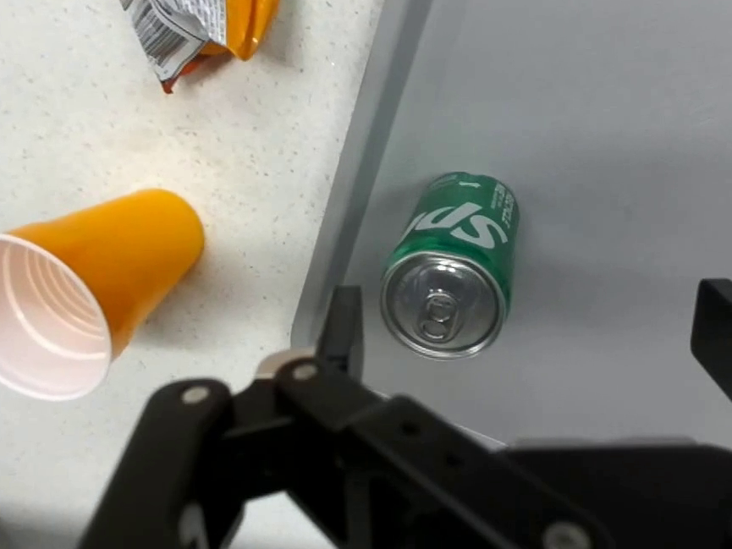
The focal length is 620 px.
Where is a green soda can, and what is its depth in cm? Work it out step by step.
Position in the image: (446, 285)
Edge pixels: (389, 258), (512, 272)
Span in the image = √((512 - 389)² + (272 - 258)²) = 124 px
Actual span ≈ 5.3 cm
Distance = focal length · actual span / span in the image = 620 · 5.3 / 124 = 26.5 cm
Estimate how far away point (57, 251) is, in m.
0.282
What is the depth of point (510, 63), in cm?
31.7
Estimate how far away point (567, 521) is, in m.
0.072
